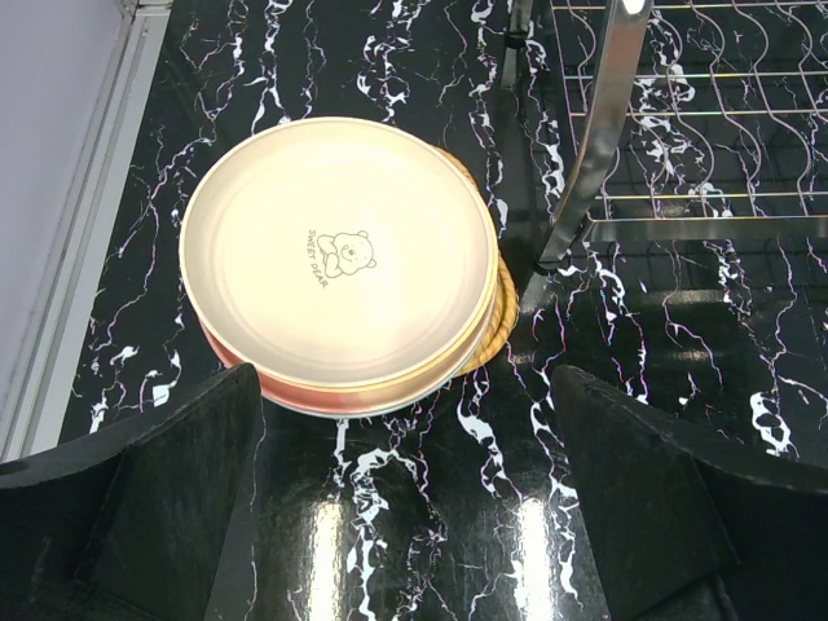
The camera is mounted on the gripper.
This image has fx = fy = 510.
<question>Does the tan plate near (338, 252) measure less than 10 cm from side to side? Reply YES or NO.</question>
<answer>NO</answer>
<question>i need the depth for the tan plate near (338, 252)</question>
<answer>13.4 in</answer>
